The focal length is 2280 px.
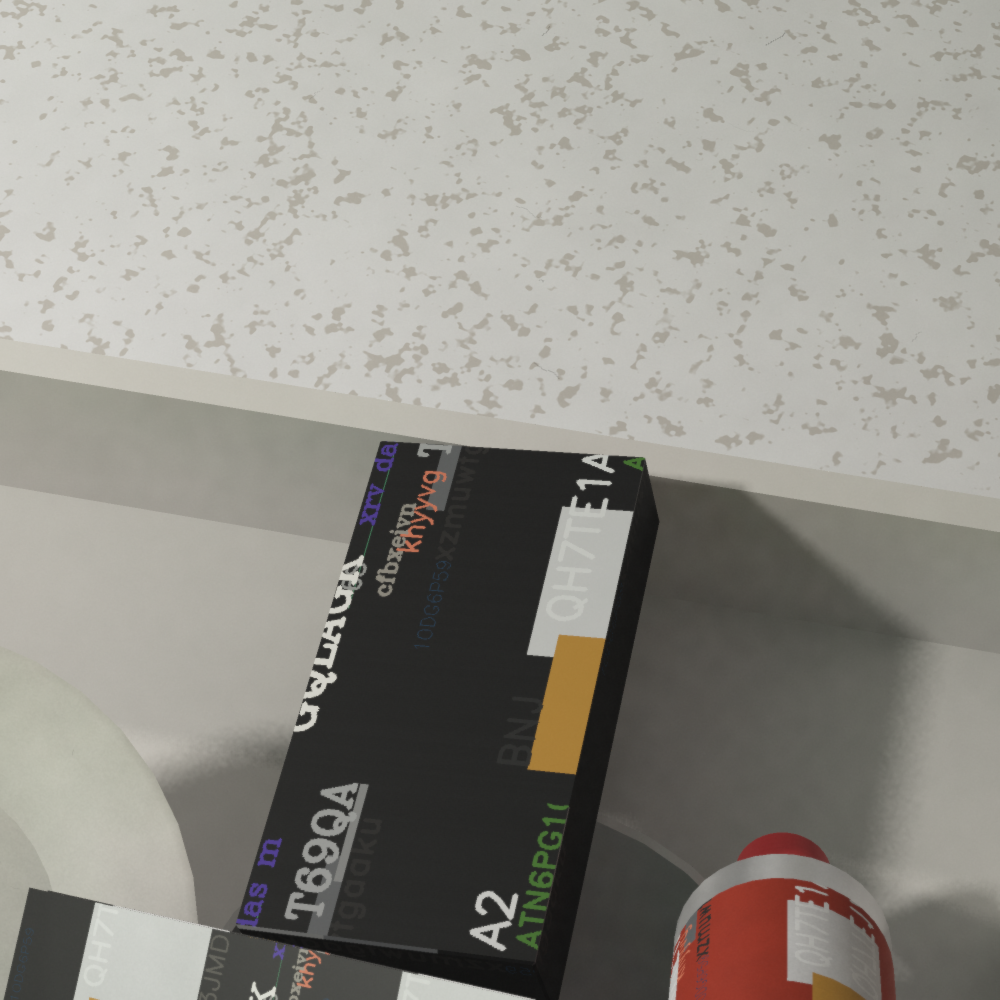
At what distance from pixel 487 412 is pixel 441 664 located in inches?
7.87

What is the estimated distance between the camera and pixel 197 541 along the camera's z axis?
33.46 inches

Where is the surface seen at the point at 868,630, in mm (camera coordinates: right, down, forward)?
(133, 47, 824)

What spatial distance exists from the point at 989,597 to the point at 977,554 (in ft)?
0.083

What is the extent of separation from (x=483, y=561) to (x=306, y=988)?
168mm

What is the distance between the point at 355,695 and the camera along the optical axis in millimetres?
708

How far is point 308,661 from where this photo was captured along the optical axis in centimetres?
81.8

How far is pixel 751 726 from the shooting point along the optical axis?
0.801 meters

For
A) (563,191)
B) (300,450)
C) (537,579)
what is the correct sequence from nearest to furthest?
(537,579) < (300,450) < (563,191)

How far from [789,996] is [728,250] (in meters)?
0.417

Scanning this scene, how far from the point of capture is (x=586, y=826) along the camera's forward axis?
0.695 m

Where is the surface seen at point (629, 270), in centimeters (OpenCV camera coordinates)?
(5.3, -9.4, 93.2)

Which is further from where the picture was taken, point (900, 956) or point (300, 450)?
point (300, 450)

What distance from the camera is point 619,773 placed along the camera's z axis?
79.1 centimetres

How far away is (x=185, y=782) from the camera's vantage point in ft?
2.591

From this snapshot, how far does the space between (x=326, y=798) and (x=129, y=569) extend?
7.39 inches

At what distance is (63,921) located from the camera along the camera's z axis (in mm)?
655

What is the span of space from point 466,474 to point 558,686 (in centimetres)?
9.0

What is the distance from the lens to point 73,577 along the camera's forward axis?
841 millimetres

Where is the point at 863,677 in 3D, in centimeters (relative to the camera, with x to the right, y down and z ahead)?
(13.0, 6.3, 81.3)

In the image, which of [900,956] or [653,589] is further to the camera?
[653,589]

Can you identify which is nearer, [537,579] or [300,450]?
[537,579]

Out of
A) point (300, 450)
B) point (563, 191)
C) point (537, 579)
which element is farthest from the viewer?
point (563, 191)
